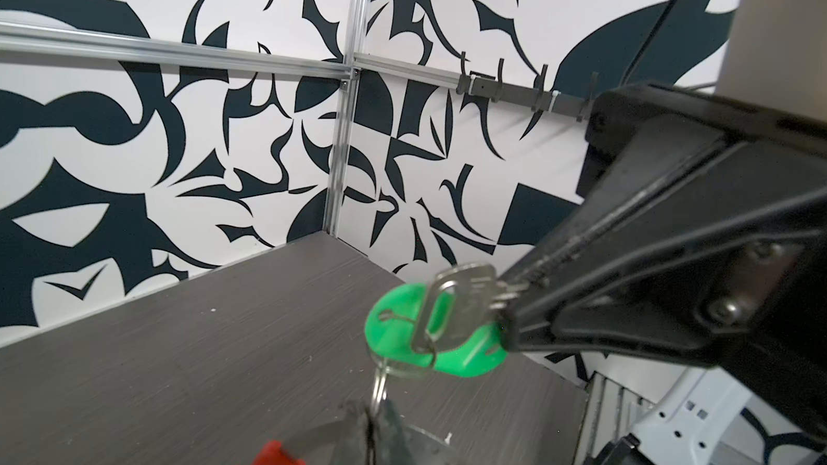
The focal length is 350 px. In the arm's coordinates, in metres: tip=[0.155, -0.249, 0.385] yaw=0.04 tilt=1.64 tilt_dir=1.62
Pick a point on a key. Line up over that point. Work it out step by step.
Key: pixel (473, 298)
Spot straight below the gripper: (365, 424)
Error right in the image ≈ 0.020 m
Error up in the image ≈ 0.003 m
Image right, in the arm's axes = (cos(yaw), sin(yaw)) = (cos(0.04), sin(0.04)) = (0.999, 0.040)
Image up, in the arm's axes = (-sin(yaw), cos(yaw)) = (-0.040, 0.999)
Move = error right · image right + error up · image up = 0.020 · (0.999, 0.040) + 0.003 · (-0.040, 0.999) = (0.020, 0.004) m
New position = tip + move = (0.155, -0.249) + (0.020, 0.004) = (0.175, -0.245) m
Distance to move = √(0.020² + 0.004²) = 0.02040 m
Lined up before the move (within 0.02 m)? 0.02040 ≥ 0.02, so no
